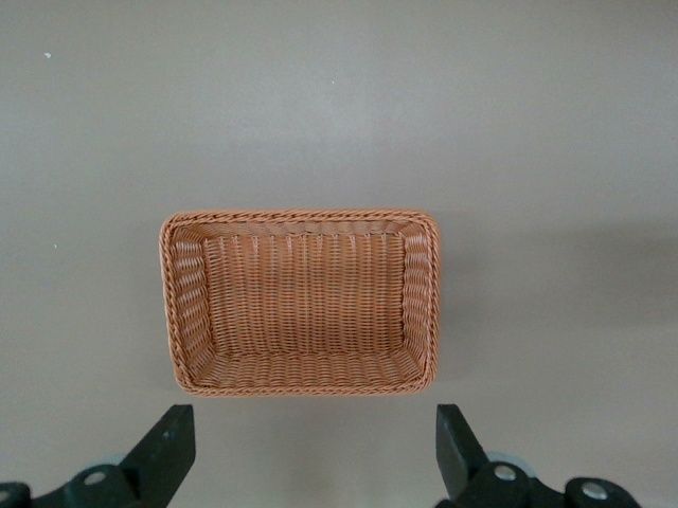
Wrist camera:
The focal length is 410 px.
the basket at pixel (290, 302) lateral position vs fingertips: 0.062 m left
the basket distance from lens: 0.571 m
